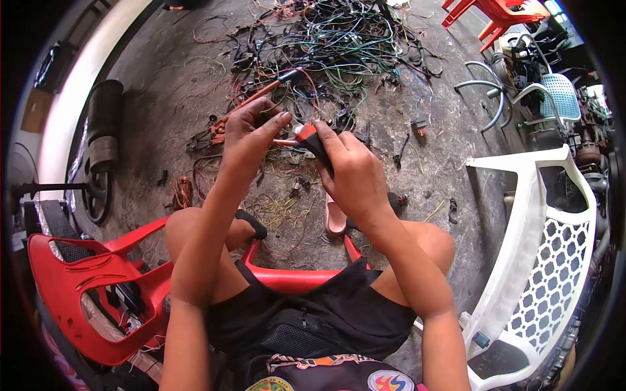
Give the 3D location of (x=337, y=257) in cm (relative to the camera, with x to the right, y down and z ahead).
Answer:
(8.5, 25.5, 84.6)

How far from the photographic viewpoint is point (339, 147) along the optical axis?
231mm

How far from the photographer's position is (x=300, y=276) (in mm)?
414

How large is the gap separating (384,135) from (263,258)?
757 mm

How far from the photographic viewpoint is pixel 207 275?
0.252 m

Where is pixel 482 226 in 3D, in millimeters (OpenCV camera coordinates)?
(1045, 177, 943)

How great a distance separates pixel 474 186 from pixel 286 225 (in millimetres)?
1073

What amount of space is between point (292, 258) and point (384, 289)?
21.90 inches

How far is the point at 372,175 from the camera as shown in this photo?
23.4cm

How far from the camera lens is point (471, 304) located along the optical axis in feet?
3.283

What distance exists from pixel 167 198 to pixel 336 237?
81.9 cm

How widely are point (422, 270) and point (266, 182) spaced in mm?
689

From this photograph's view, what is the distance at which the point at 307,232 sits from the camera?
827mm

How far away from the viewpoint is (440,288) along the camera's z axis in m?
0.230

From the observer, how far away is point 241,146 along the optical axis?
0.675 feet

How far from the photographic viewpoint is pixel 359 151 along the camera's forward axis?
230 mm

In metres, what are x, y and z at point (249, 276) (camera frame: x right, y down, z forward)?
(-0.149, 0.170, 0.398)

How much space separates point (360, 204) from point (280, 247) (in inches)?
25.50
